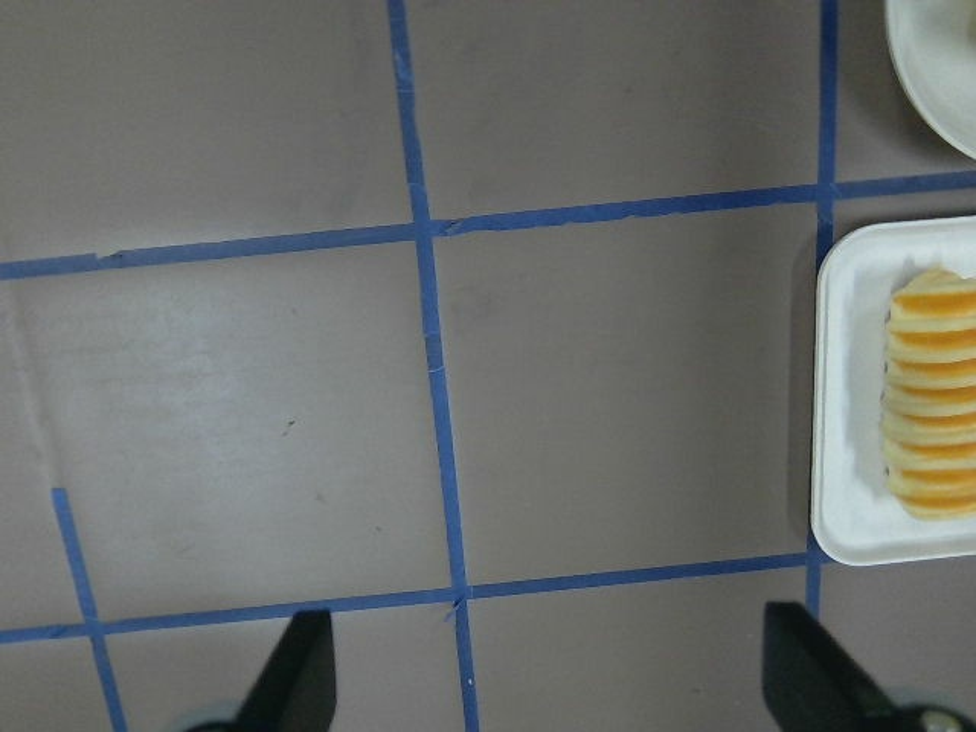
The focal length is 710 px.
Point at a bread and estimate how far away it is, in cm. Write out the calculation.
Position in the image: (931, 369)
Edges: (928, 272), (928, 517)
Size in the image = 517 − 272 = 245 px
Actual size ≈ 15.0 cm
Depth = focal length × actual size / size in the image = 710 × 15.0 / 245 = 43.5 cm
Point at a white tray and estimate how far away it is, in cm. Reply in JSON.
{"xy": [862, 526], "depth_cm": 46.6}
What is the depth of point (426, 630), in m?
0.481
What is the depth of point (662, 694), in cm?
49.9
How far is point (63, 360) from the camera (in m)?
0.427
